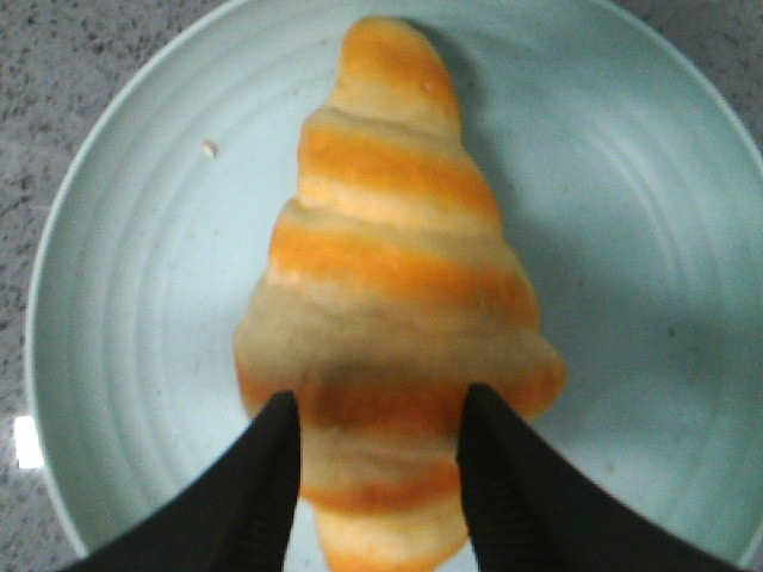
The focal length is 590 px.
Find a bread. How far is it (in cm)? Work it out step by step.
Location: (394, 300)
Opposite edges: (303, 128), (466, 540)
Span in the image = √((466 - 303)² + (540 - 128)²) = 443 px
Actual span ≈ 10.7 cm
Distance from the camera = focal length × actual span / span in the image = 590 × 10.7 / 443 = 14.3 cm
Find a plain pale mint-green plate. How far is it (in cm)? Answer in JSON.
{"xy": [621, 166], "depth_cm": 17.2}
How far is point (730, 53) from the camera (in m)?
0.181
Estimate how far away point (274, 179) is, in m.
0.177
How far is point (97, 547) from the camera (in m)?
0.157
